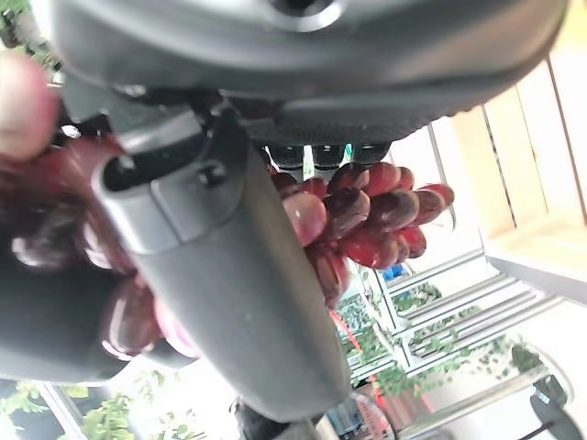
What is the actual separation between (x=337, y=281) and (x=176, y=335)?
0.213 ft

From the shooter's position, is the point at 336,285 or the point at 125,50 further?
the point at 336,285

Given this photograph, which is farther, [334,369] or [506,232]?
[506,232]

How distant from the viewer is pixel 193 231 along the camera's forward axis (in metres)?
0.055

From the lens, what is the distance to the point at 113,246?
3.48 inches

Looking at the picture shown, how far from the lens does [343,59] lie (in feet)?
0.157

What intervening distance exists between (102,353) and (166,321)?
2.6 centimetres

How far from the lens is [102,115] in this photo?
0.058 metres

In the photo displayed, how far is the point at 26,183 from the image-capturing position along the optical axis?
8.7 cm

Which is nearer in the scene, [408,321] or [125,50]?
[125,50]

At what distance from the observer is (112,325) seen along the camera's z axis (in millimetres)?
95

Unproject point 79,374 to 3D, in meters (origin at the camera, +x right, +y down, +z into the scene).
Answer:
(-0.074, 0.051, 0.098)

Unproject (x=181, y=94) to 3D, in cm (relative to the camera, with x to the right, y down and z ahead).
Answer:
(-2.2, -2.8, 5.6)

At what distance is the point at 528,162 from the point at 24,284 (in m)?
0.650

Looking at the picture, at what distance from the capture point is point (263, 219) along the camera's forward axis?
62 millimetres

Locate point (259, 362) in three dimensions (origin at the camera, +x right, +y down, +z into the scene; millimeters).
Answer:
(-8, 34, 71)

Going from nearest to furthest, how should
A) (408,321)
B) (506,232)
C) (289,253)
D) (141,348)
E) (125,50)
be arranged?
(125,50)
(289,253)
(141,348)
(506,232)
(408,321)

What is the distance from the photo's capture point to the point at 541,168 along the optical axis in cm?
46.7

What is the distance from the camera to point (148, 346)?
0.326 feet

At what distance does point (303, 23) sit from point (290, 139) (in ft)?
0.141

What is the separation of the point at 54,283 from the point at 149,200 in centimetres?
6.6

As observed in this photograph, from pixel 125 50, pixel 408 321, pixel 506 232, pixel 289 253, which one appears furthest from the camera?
pixel 408 321

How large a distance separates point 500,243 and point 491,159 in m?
0.147
